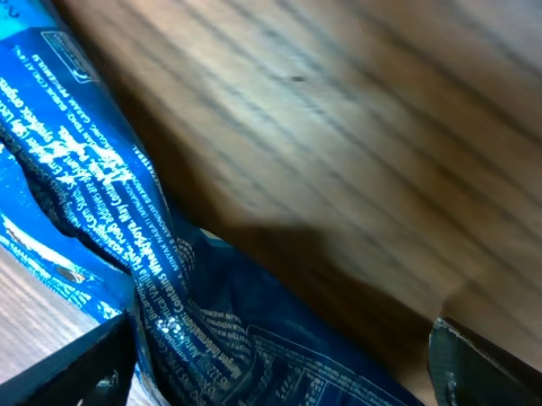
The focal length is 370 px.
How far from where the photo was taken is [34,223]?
0.283ft

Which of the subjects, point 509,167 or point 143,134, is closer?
point 509,167

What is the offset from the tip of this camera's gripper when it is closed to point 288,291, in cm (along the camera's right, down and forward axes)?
(0.3, -0.9, 0.9)

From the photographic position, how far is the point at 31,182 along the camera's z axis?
0.282 ft

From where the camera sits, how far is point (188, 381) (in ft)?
0.293

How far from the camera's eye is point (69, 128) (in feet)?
0.277

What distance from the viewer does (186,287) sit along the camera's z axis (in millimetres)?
89

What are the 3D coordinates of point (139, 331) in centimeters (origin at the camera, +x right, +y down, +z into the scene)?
(-3.1, 3.1, 8.9)

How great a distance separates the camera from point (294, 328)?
0.321 ft

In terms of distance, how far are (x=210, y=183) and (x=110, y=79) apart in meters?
0.039

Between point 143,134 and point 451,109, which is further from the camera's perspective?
point 143,134

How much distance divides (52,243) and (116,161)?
0.025 m

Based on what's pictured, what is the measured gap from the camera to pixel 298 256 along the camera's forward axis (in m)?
0.102

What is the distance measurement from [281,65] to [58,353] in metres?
0.077

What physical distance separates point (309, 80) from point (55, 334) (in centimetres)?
13.5

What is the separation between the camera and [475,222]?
0.086 m

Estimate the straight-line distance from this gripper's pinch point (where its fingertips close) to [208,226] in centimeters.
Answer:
3.6

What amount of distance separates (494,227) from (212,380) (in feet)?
0.252

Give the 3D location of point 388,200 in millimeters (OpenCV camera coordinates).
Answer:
(29, -1, 90)

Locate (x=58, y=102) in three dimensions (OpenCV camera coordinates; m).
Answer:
(-0.048, -0.023, 0.084)

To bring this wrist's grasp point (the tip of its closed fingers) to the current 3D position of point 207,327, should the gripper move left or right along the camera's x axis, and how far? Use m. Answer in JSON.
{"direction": "left", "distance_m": 0.018}

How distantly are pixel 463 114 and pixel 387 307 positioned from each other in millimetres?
53

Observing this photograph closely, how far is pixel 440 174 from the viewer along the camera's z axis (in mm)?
84

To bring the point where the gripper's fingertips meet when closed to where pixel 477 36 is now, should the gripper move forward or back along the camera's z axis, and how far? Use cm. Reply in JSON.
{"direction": "back", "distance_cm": 2.2}
